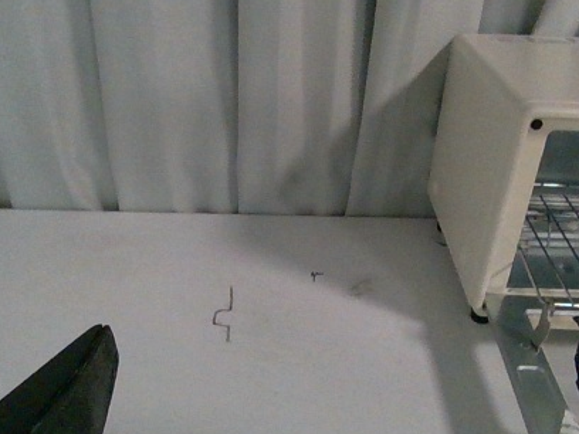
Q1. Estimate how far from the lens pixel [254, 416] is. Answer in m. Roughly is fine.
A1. 0.40 metres

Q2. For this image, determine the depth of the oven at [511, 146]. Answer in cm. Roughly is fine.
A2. 39 centimetres

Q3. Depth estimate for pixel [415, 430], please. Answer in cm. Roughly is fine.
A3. 40 centimetres

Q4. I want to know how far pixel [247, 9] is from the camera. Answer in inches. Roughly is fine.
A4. 19 inches

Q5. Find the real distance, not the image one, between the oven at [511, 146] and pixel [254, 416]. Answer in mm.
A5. 261 millimetres

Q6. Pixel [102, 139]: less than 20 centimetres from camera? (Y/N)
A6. N

